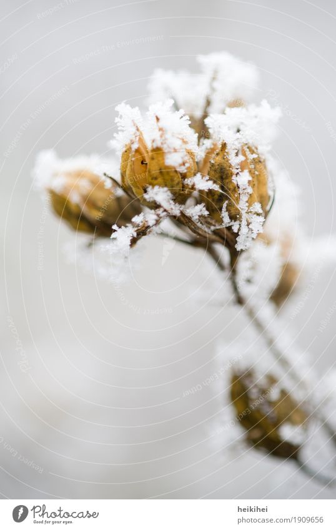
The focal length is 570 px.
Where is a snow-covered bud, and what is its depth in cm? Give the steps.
Position in the image: (155, 151)
Edges: (137, 108), (177, 201)
Size in the image = √((177 - 137)² + (201 - 108)²) = 101 px
Real size ≈ 1.7 cm
Distance from the camera = focal length × real size / size in the image = 570 × 1.7 / 101 = 9.6 cm
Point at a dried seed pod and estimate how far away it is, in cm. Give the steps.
Position in the image: (268, 414)
Edges: (236, 372), (297, 454)
Size in the image = √((297 - 236)² + (454 - 372)²) = 102 px
Real size ≈ 2.1 cm
Distance from the camera = focal length × real size / size in the image = 570 × 2.1 / 102 = 11.7 cm
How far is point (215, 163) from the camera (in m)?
0.098
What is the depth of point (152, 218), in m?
0.102
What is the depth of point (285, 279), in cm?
12.8
